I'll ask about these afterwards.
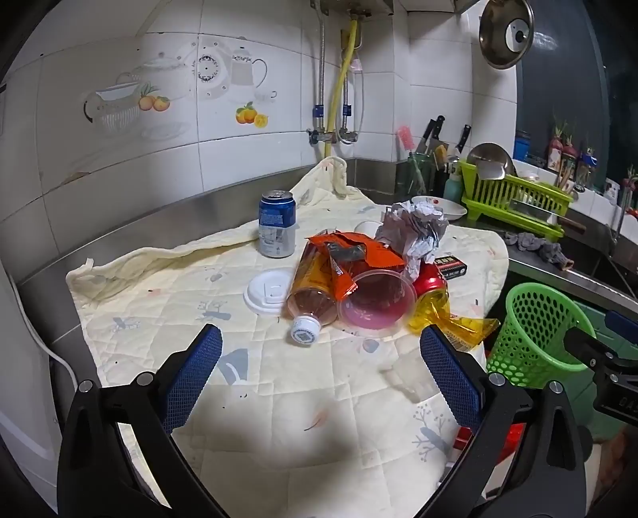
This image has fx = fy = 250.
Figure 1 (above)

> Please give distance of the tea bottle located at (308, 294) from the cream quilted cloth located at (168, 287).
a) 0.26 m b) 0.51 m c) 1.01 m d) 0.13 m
a
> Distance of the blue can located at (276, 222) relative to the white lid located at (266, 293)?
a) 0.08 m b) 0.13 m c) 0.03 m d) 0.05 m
b
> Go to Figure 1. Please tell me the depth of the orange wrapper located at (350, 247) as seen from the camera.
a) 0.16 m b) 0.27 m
b
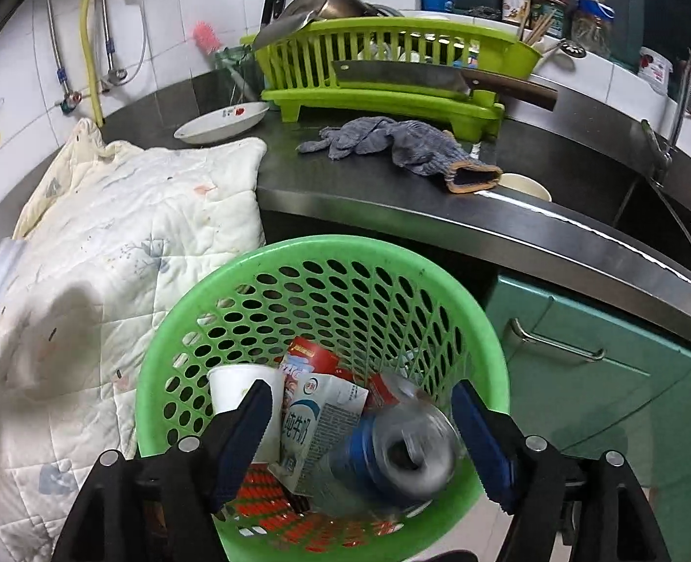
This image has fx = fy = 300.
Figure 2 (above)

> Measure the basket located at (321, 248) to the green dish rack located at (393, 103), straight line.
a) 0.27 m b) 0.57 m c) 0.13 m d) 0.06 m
a
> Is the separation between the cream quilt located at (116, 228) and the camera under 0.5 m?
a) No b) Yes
b
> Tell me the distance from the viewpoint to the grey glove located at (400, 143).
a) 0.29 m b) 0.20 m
a
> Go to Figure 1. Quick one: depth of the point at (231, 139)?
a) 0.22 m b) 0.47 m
b
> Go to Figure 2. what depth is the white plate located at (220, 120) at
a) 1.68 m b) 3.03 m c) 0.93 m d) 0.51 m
d
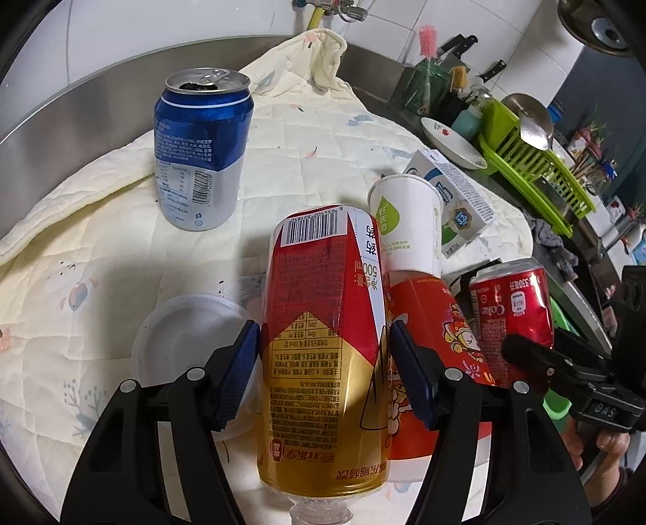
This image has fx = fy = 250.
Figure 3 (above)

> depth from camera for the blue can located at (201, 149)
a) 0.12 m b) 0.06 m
a
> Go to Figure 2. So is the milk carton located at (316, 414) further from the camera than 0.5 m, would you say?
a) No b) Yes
a
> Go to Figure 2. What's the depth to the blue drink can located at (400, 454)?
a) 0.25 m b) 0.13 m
b
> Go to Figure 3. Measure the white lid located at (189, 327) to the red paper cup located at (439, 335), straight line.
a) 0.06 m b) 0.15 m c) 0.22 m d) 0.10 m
b
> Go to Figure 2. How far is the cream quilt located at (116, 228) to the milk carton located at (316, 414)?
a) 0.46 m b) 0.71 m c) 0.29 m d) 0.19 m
c
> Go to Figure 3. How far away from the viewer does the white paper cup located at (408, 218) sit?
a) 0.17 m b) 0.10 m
a
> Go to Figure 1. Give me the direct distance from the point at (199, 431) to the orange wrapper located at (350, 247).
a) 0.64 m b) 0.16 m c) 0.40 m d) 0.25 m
d
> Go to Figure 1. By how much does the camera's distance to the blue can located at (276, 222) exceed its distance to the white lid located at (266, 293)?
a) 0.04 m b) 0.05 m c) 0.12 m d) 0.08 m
d
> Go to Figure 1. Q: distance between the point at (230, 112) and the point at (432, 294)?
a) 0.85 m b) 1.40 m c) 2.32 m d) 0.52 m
d
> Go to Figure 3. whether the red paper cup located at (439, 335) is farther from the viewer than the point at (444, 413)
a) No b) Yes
b
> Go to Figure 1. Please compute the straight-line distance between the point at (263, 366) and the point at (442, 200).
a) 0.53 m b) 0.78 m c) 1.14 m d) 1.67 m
b
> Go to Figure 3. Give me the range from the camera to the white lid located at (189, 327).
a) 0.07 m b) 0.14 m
b
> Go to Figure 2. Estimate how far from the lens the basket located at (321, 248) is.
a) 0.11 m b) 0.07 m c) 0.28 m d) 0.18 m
c
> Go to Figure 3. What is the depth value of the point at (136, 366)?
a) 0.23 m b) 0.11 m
b
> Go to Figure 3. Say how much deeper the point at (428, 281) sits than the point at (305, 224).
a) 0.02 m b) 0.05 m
a
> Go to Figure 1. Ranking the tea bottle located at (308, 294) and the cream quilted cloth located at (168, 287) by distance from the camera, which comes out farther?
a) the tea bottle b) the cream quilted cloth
b
